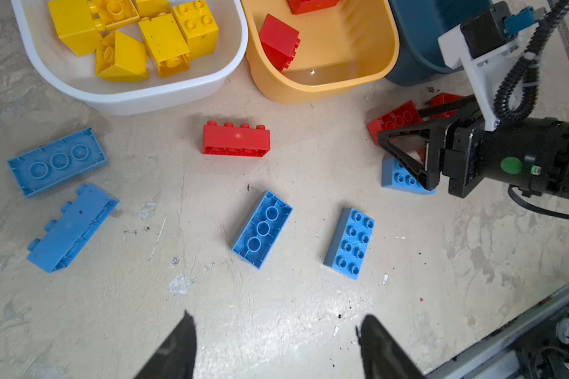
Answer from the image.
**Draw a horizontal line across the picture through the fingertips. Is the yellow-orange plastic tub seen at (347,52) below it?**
no

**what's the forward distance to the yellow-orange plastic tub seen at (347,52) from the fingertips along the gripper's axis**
31.0 centimeters

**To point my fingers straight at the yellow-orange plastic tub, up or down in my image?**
up

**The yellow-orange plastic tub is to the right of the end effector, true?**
yes

